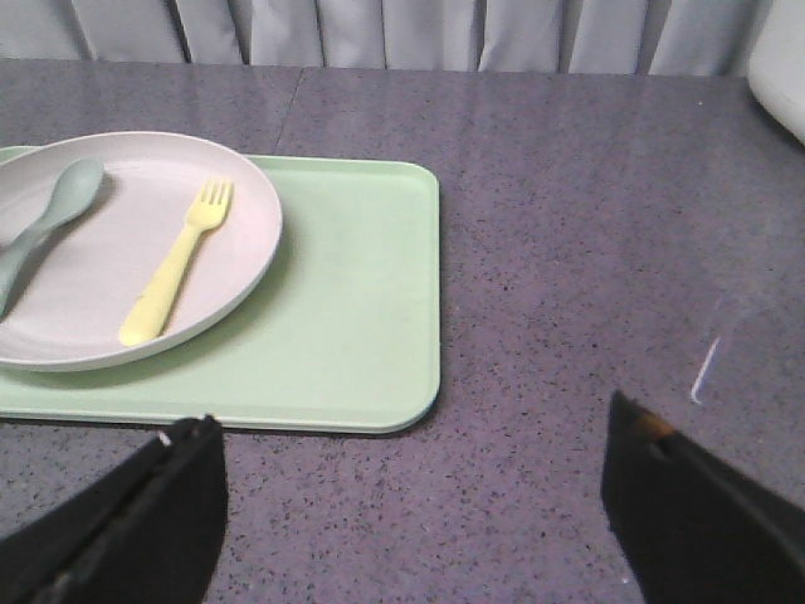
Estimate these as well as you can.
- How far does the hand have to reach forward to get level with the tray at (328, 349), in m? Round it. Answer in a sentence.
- The gripper's remaining advance to be level with the tray at (328, 349) is 0.23 m.
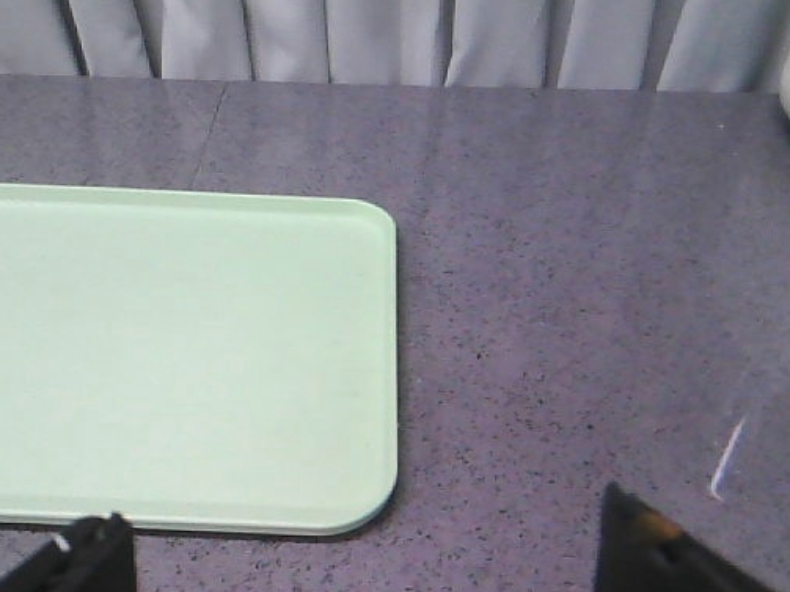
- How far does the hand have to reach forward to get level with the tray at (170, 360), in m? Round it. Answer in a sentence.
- The gripper's remaining advance to be level with the tray at (170, 360) is 0.28 m.
